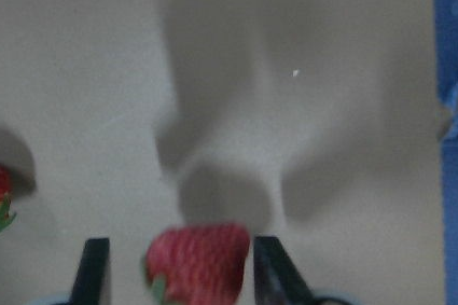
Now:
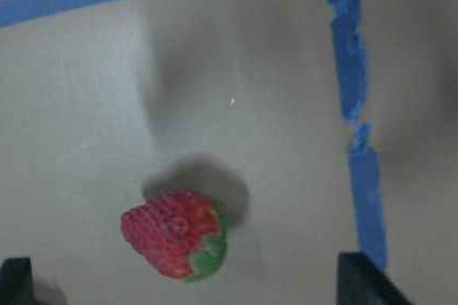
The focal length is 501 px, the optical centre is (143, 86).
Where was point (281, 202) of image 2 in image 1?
[348, 198]
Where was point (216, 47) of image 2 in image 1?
[277, 6]
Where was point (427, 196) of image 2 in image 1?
out of view
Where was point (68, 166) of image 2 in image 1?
[94, 143]
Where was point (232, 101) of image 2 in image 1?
[294, 74]
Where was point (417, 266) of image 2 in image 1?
out of view
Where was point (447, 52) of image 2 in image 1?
out of view
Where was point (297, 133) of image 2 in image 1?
[376, 116]
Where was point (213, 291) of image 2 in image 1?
hidden
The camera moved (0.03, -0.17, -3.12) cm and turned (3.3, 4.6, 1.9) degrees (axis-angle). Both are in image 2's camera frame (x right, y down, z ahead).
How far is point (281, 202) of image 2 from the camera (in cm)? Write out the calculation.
Same point in image 1: (348, 198)
Lens distortion: small
Without the rotation = (348, 198) rotated by (-3.3, -4.6, -1.9) degrees = (309, 219)
Parallax in x = 309 - 281 = 28 px
Pixels from centre = 309 - 143 = 166 px
Depth = (focal length × move right - pixels from centre × move ahead) / parallax = (501 × 0.03 - 166 × (-3.12)) / 28 = (15.03 - (-517.92)) / 28 = 532.95 / 28 = 19.0 cm
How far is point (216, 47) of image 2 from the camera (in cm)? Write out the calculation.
Same point in image 1: (277, 6)
Lens distortion: small
Without the rotation = (277, 6) rotated by (-3.3, -4.6, -1.9) degrees = (232, 33)
Parallax in x = 232 - 216 = 16 px
Pixels from centre = 232 - 143 = 89 px
Depth = (focal length × move right - pixels from centre × move ahead) / parallax = (501 × 0.03 - 89 × (-3.12)) / 16 = (15.03 - (-277.68)) / 16 = 292.71 / 16 = 18.3 cm
